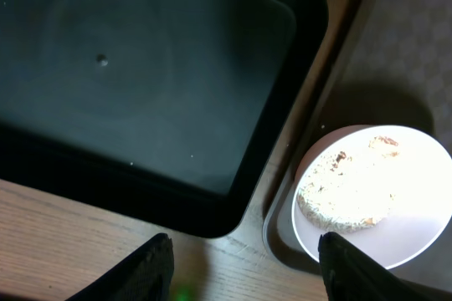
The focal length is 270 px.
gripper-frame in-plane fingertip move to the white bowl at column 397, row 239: 12.1 cm right, 8.3 cm down
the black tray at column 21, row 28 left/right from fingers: 15.6 cm left
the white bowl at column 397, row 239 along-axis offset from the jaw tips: 8.9 cm
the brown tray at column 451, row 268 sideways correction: 21.5 cm right
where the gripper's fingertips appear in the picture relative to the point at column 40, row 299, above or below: above
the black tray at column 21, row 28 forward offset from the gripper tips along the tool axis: 13.7 cm
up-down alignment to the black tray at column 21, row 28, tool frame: 6.7 cm up
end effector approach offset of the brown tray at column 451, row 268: 12.6 cm
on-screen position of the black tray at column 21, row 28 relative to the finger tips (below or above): above
